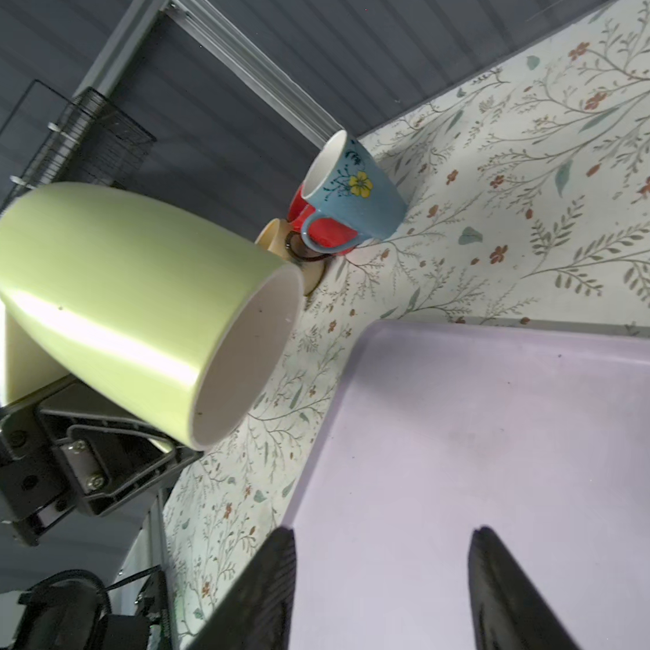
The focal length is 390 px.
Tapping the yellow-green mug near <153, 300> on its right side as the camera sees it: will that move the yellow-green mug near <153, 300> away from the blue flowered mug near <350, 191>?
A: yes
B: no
A

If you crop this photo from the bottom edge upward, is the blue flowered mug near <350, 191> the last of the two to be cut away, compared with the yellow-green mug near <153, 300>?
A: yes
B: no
A

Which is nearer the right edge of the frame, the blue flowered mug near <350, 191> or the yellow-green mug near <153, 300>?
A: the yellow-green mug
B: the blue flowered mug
B

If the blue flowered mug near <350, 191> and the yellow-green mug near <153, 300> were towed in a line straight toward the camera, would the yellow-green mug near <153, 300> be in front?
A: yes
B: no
A

